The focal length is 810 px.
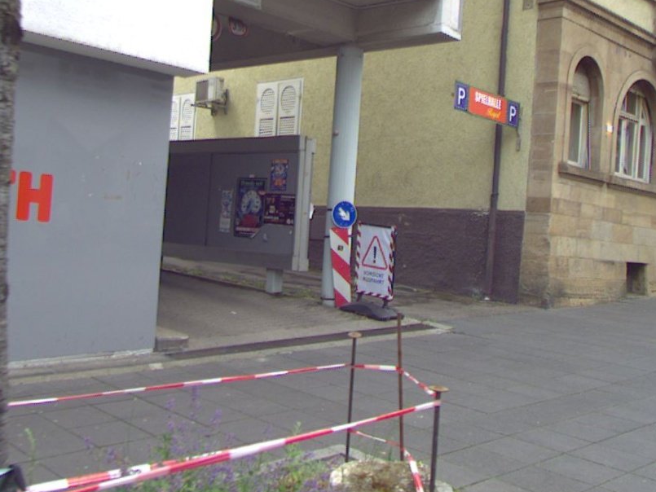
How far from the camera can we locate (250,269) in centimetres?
1396

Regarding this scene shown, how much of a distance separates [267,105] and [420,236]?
15.7ft

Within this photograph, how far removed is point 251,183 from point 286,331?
3508 millimetres

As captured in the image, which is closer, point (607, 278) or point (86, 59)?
point (86, 59)

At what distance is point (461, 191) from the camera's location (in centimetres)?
1351

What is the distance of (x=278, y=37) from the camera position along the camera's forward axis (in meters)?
11.3

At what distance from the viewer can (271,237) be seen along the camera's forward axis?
11.4m

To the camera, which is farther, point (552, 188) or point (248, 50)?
point (552, 188)

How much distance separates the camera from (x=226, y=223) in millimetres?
11951

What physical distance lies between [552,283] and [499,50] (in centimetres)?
365

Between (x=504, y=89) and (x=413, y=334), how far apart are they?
531cm

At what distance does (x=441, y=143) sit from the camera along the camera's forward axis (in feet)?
45.3

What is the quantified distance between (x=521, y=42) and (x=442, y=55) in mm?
1444

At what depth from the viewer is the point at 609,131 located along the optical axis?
1355 centimetres

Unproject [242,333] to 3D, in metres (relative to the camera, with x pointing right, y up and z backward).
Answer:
(-0.89, -0.86, -8.32)

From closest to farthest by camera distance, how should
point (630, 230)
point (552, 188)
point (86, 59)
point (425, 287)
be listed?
point (86, 59) → point (552, 188) → point (425, 287) → point (630, 230)

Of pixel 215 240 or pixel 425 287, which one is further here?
pixel 425 287

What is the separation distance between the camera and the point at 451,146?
13660 mm

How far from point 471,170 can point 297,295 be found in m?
4.13

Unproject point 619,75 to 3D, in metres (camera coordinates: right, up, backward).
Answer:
(4.77, 2.72, -13.78)

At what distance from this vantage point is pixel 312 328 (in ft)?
29.2

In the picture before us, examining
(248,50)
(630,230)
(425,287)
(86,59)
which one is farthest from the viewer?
(630,230)

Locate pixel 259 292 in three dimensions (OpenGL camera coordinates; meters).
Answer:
(-0.94, -0.61, -10.99)
